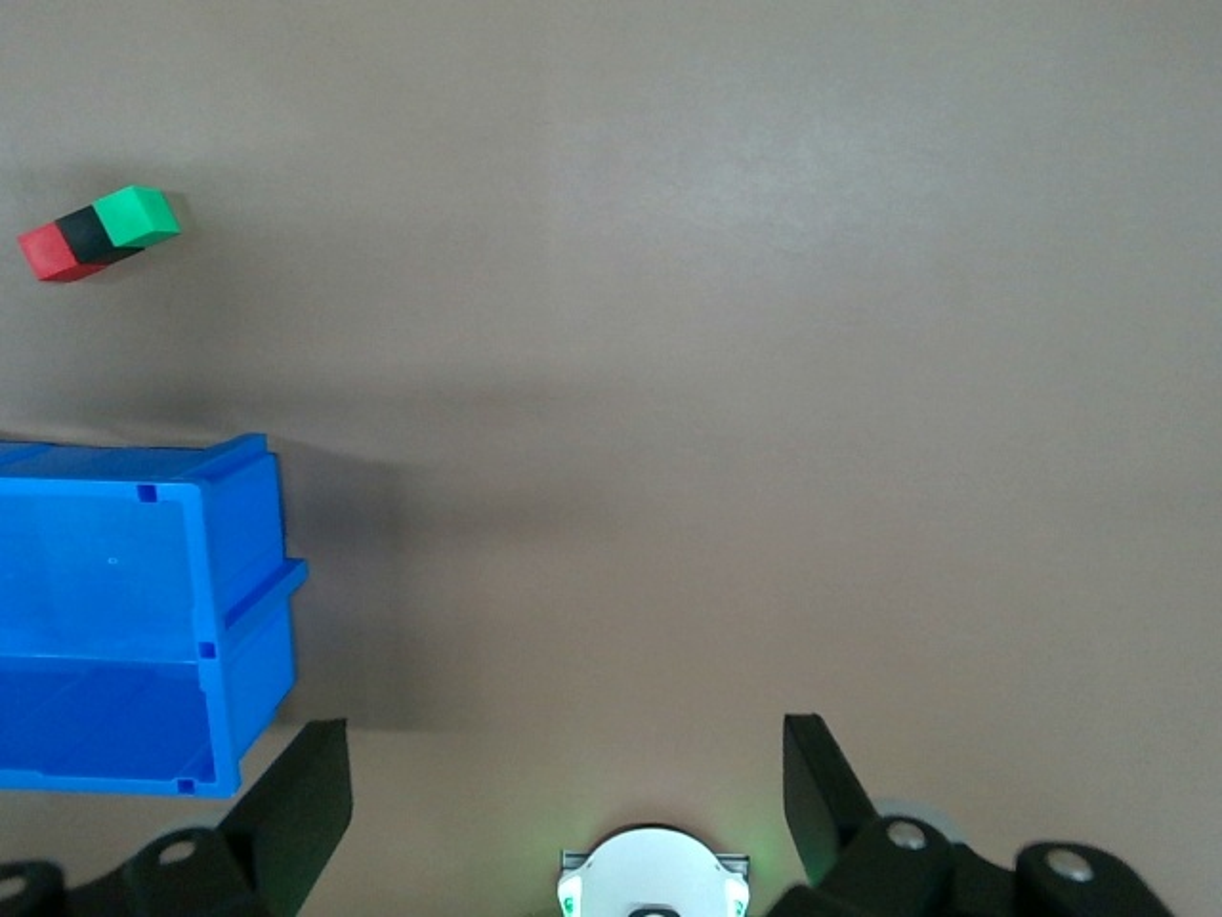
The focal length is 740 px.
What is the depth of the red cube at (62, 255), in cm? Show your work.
Actual size ≈ 4.4 cm
Opposite edges: (49, 223), (72, 280)
Size in pixels = √((72 − 49)² + (280 − 223)²) = 61 px
Distance from the camera = focal length × actual size ÷ size in pixels = 740 × 4.4 ÷ 61 = 53.4 cm
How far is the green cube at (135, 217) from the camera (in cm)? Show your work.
Actual size ≈ 4.9 cm
Opposite edges: (106, 230), (169, 203)
Size in pixels = √((169 − 106)² + (230 − 203)²) = 69 px
Distance from the camera = focal length × actual size ÷ size in pixels = 740 × 4.9 ÷ 69 = 52.6 cm
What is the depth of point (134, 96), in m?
0.569
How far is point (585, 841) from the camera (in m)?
0.729
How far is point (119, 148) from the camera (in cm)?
57.9
